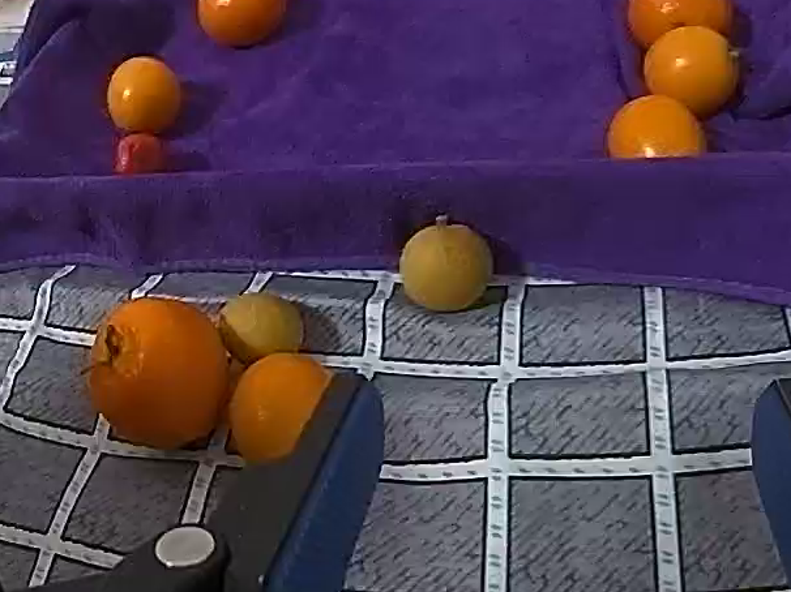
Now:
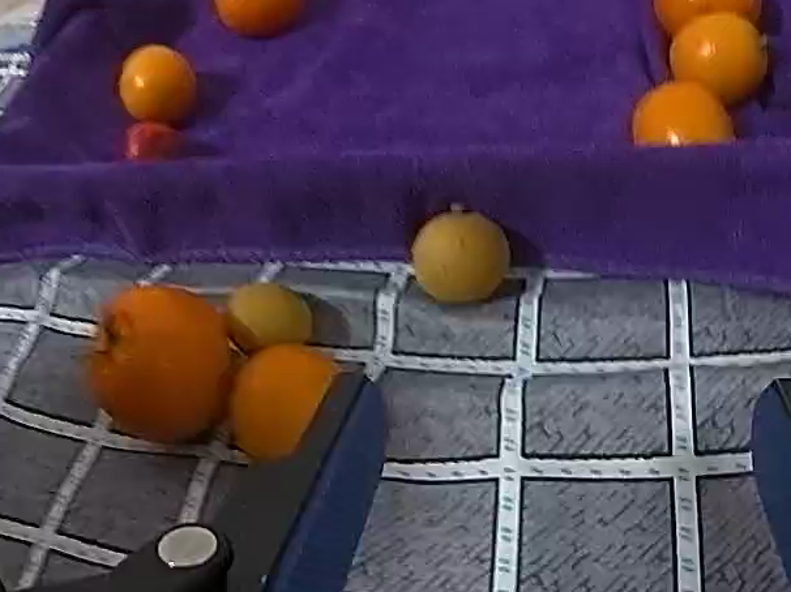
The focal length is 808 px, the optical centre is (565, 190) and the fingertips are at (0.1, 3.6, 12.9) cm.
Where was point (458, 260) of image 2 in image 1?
[445, 270]
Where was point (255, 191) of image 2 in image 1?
[244, 202]
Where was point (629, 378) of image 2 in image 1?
[609, 381]
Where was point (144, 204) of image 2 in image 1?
[136, 215]
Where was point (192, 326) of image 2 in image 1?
[190, 336]
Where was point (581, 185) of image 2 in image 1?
[561, 196]
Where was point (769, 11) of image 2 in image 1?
[740, 23]
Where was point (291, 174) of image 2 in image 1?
[280, 185]
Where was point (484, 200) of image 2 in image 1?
[468, 211]
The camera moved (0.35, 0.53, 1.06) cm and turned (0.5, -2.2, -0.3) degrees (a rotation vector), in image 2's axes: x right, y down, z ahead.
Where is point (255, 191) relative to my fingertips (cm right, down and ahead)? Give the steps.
In image 1: (244, 202)
Lens distortion: large, but it has little effect on this depth
With the camera's turn undone = (244, 202) rotated by (-0.5, 2.2, 0.3) degrees = (279, 207)
Disparity in x = 279 - 255 = 24 px
Pixels from centre = 279 - 565 = -286 px
Depth = (focal length · move right - pixels from centre · move ahead) / disparity = (808 · 0.35 - (-286) · 1.06) / 24 = (282.8 - (-303.16)) / 24 = 585.96 / 24 = 24.4 cm
Right of the camera ≈ -9.9 cm
Down from the camera ≈ 0.0 cm
From the fingertips = (right, down, depth) - fingertips = (-9.9, 0.0, 24.4) - (0.1, 3.6, 12.9) = (-10.0, -3.6, 11.5) cm
Between the fingers? no
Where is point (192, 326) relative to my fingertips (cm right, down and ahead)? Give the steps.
In image 1: (190, 336)
Lens distortion: large, but it has little effect on this depth
With the camera's turn undone = (190, 336) rotated by (-0.5, 2.2, 0.3) degrees = (226, 339)
Disparity in x = 226 - 192 = 34 px
Pixels from centre = 226 - 565 = -339 px
Depth = (focal length · move right - pixels from centre · move ahead) / disparity = (808 · 0.35 - (-339) · 1.06) / 34 = (282.8 - (-359.34)) / 34 = 642.14 / 34 = 18.9 cm
Right of the camera ≈ -9.6 cm
Down from the camera ≈ 3.5 cm
From the fingertips = (right, down, depth) - fingertips = (-9.6, 3.5, 18.9) - (0.1, 3.6, 12.9) = (-9.7, -0.1, 6.0) cm
Between the fingers? no
